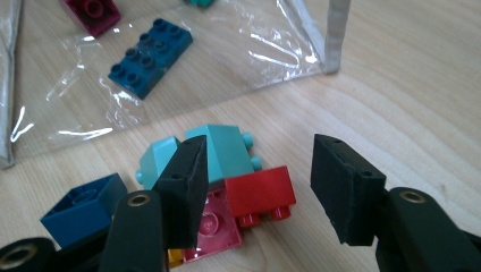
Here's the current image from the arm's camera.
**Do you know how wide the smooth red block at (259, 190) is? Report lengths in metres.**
Looks like 0.019 m.

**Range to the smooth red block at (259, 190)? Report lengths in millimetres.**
Roughly 118 mm from the viewpoint.

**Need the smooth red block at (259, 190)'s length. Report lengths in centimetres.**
3.0 cm.

